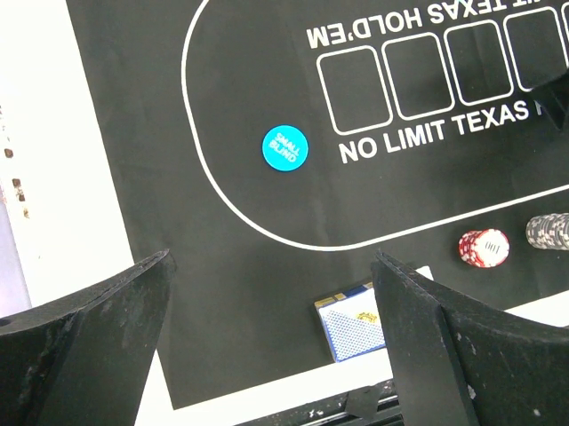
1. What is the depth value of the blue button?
~384 mm
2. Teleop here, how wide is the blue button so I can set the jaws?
~50 mm
